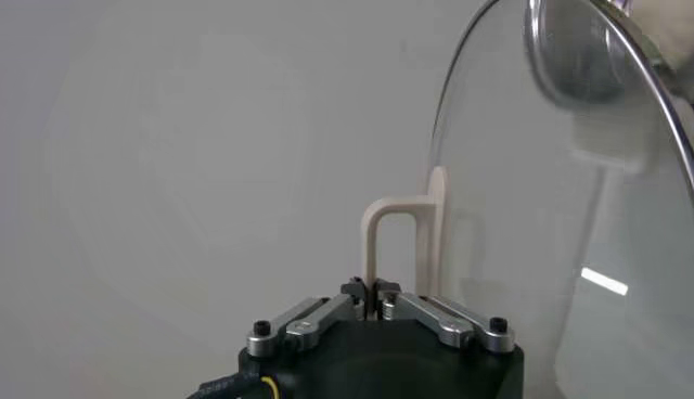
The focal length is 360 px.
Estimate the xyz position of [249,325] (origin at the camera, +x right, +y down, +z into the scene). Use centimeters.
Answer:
(-18.3, 22.3, 64.5)

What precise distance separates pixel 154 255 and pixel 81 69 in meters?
0.32

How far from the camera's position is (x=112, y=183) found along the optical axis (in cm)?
60.5

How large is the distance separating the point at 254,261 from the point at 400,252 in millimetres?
250

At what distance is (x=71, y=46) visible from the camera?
1.832 feet

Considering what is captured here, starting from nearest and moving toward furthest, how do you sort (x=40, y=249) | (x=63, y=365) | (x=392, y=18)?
1. (x=392, y=18)
2. (x=40, y=249)
3. (x=63, y=365)

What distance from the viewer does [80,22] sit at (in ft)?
1.80

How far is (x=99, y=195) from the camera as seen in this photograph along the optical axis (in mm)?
611

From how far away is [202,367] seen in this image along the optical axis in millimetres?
677

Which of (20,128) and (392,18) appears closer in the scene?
(392,18)

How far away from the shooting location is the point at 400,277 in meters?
0.60

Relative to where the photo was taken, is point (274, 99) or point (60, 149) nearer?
point (274, 99)

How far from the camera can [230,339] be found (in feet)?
2.15

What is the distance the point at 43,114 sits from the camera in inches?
23.12

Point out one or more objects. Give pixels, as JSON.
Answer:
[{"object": "glass", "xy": [564, 217]}]

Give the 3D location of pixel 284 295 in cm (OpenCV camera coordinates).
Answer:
(-11.5, 16.2, 62.4)

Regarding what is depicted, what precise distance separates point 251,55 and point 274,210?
0.24 meters

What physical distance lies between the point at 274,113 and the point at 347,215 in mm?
195
